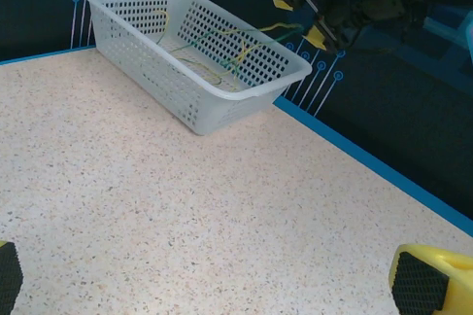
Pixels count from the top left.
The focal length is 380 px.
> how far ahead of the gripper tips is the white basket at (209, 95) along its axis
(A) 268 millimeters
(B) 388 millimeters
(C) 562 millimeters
(B) 388 millimeters
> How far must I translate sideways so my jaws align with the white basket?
7 millimeters right
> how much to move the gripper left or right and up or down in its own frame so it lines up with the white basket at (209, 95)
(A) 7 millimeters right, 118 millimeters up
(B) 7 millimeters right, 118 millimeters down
(B) 7 millimeters right, 118 millimeters down
